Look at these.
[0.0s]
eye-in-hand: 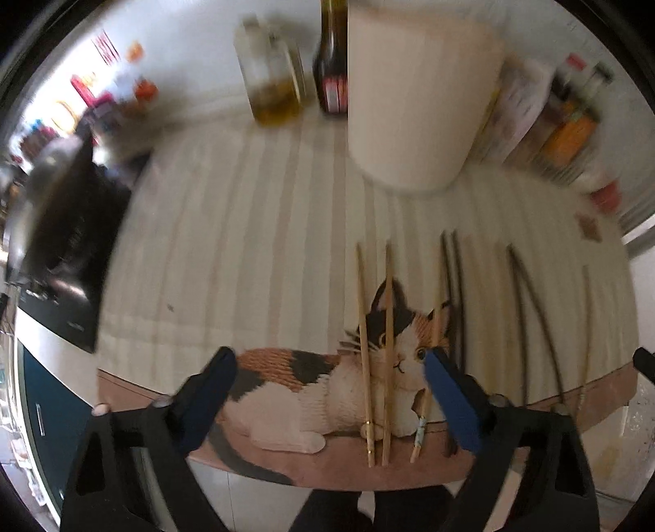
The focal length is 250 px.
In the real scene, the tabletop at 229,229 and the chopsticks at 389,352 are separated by 261 millimeters, point to point.
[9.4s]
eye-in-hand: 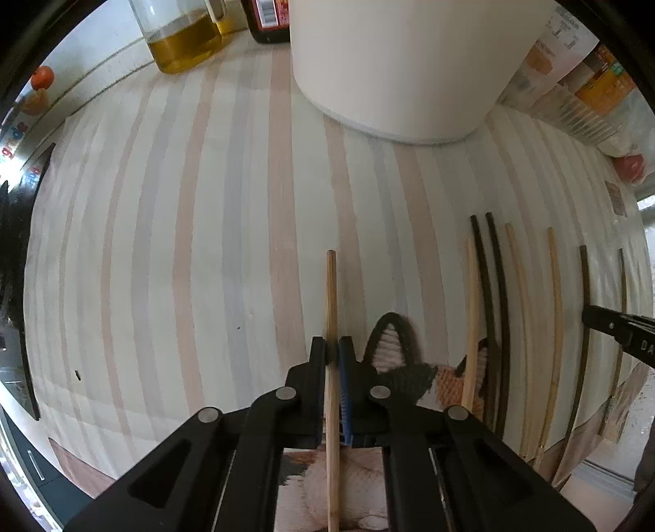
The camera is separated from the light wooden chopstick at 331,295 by 123 millimeters.
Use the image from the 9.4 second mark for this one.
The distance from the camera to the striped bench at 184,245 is 120 millimeters.
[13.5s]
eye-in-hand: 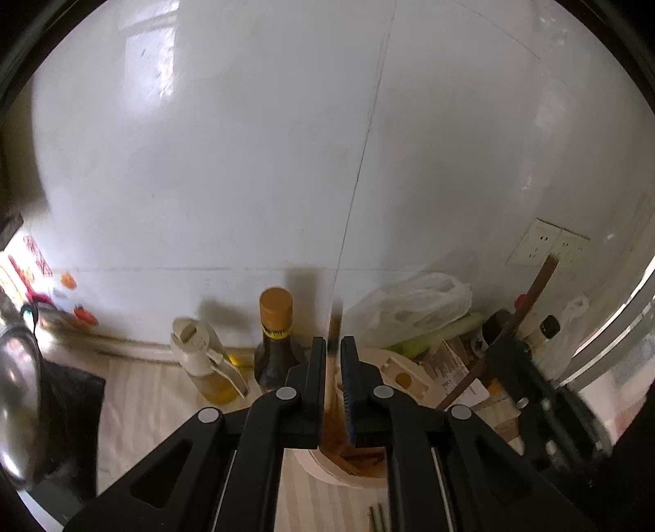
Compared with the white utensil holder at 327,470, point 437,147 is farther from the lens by 25 millimeters.
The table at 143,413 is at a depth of 274 millimeters.
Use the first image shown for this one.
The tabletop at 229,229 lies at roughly 329 millimeters from the camera.
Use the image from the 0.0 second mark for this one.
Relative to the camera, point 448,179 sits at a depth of 311 millimeters.
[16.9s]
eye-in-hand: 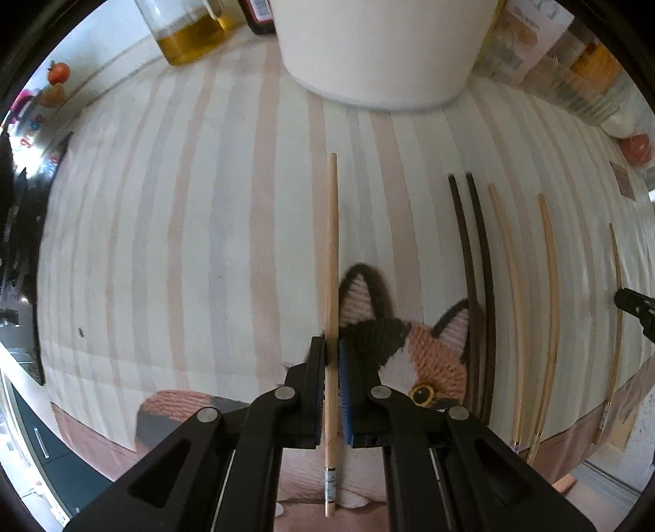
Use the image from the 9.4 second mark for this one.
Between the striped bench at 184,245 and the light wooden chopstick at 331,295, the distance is 85 millimeters.
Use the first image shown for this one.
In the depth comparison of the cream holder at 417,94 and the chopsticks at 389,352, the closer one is the cream holder.
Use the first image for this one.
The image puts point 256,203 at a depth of 339 millimeters.
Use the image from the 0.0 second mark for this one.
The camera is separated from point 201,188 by 356 millimeters.
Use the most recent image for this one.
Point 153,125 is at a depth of 149 millimeters.
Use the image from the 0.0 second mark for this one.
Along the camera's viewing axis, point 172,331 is 291 millimeters out.
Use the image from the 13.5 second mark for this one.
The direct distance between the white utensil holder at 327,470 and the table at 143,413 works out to 335 millimeters.
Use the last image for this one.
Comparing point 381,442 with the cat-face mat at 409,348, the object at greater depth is the cat-face mat at 409,348.
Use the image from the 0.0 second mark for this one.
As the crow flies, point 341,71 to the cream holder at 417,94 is 161 millimeters.
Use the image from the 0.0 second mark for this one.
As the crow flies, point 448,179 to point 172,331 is 440 millimeters.
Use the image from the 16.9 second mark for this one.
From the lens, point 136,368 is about 136 millimeters away.
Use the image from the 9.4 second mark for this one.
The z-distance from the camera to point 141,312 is 114 millimeters.
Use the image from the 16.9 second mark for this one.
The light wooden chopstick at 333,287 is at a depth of 128 millimeters.
